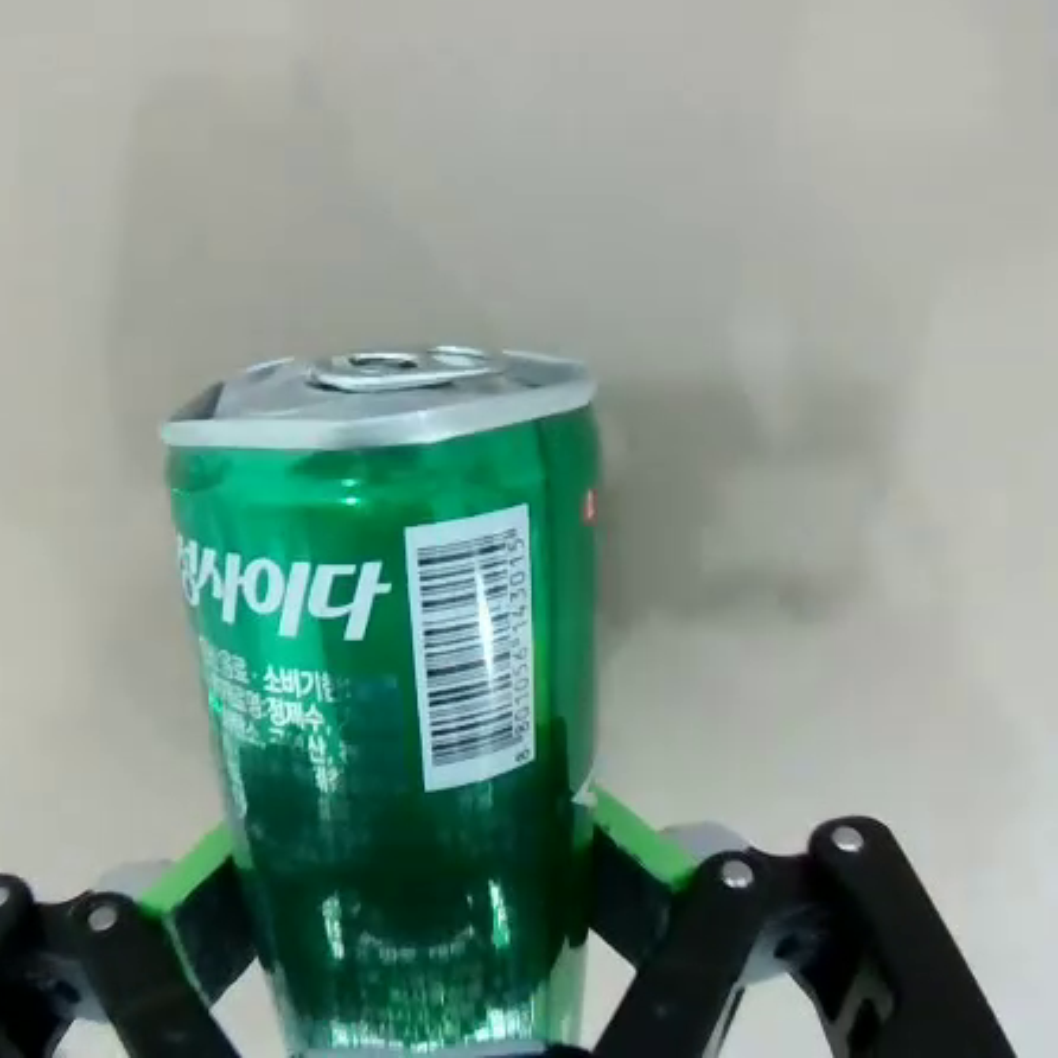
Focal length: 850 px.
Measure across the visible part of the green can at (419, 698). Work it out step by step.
Real size: about 4.7 cm
Edge pixels: (209, 709), (595, 690)
Size in pixels = sqrt((595 - 209)^2 + (709 - 690)^2) = 386 px
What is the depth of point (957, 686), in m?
0.150
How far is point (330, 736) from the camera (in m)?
0.090
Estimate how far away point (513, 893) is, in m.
0.098
